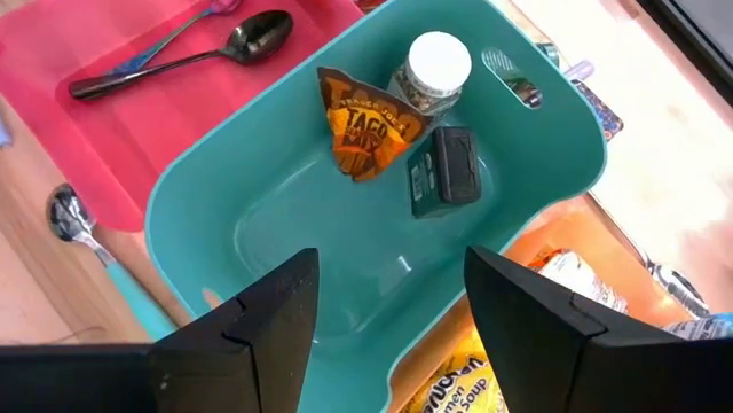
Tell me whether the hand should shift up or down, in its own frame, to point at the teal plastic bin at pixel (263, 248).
down

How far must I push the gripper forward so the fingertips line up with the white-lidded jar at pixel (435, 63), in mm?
179 millimeters

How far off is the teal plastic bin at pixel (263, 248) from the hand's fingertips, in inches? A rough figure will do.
9 inches

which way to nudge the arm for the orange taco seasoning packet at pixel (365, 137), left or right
left

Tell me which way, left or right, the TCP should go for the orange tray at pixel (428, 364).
right

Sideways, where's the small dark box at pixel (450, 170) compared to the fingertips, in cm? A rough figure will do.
right by 5 centimeters

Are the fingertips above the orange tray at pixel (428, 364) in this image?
yes

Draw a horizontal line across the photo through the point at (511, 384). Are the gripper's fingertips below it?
no

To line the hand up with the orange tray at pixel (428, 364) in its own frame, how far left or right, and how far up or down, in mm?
right by 35 millimeters; down by 142 millimeters

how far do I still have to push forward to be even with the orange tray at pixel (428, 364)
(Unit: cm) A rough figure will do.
11 centimeters

